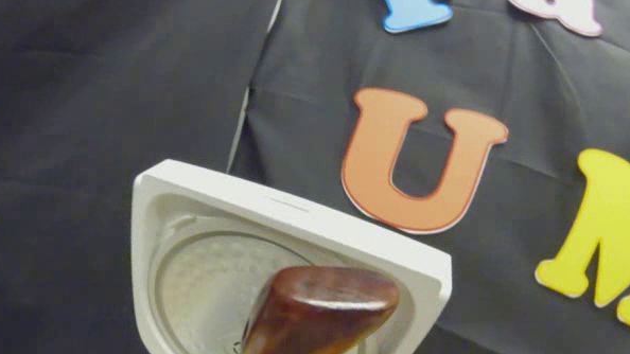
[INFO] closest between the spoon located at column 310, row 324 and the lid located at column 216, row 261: the spoon
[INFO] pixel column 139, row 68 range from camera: 0.801 metres
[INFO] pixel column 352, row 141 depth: 0.728 metres
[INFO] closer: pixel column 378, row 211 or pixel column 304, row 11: pixel column 378, row 211
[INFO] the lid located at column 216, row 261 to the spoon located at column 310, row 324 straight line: 0.163 metres
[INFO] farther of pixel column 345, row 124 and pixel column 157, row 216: pixel column 345, row 124
